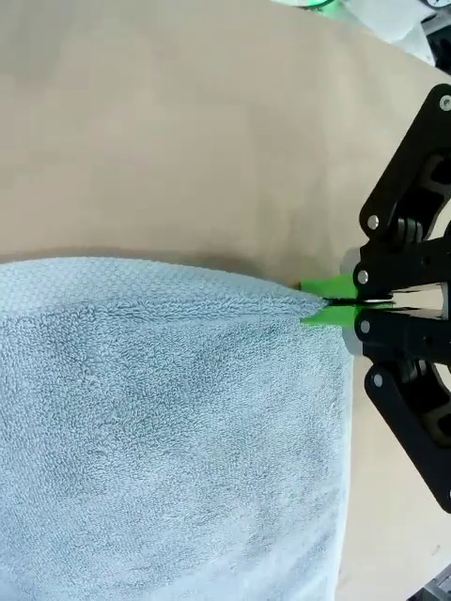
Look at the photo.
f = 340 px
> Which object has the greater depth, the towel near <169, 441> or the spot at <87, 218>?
The towel near <169, 441>.
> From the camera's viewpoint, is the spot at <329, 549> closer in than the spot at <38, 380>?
No.
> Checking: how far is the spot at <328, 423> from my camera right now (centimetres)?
17.2 cm.
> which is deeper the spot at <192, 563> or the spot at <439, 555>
The spot at <439, 555>.
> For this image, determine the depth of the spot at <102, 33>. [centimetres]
10.8 cm.
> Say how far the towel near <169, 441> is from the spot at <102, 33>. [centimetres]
18.3 cm.
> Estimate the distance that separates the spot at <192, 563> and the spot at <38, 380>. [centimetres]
12.7 cm.
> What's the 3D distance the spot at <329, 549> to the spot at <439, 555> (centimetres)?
26.8 cm.
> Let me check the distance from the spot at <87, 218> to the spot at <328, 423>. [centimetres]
15.4 cm.
